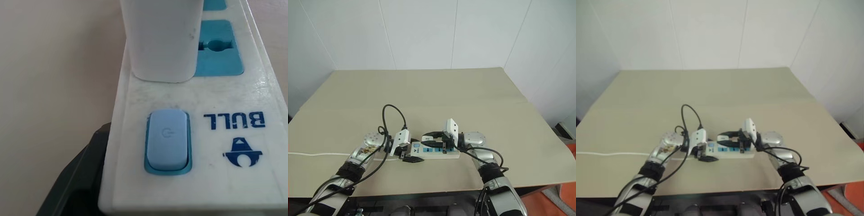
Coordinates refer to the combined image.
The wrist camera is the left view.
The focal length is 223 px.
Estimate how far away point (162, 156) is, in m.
0.061
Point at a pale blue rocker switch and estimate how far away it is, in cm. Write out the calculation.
Position in the image: (169, 142)
Edges: (168, 109), (168, 175)
Size in pixels = 175 - 109 = 66 px
Physical size ≈ 2.0 cm
Depth = focal length × physical size / size in pixels = 223 × 2.0 / 66 = 6.8 cm
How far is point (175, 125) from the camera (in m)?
0.067
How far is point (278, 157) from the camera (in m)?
0.063
